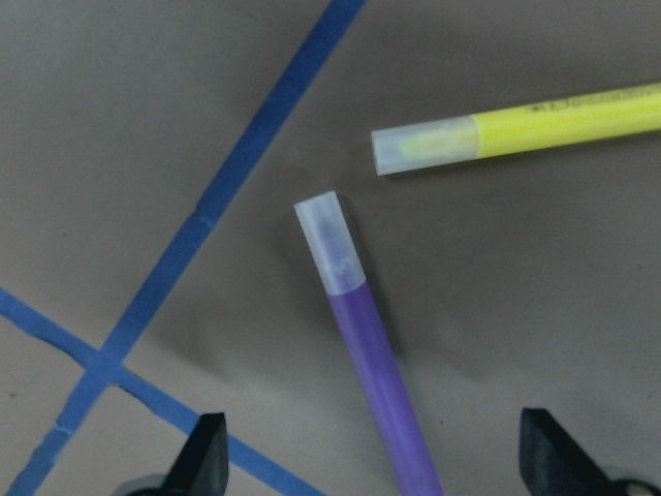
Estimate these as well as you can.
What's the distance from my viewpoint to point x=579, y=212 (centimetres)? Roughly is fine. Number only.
17
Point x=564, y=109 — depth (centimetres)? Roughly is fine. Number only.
15
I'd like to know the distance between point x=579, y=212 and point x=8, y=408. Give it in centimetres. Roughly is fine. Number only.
22
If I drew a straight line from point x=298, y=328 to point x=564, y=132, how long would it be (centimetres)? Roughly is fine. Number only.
11
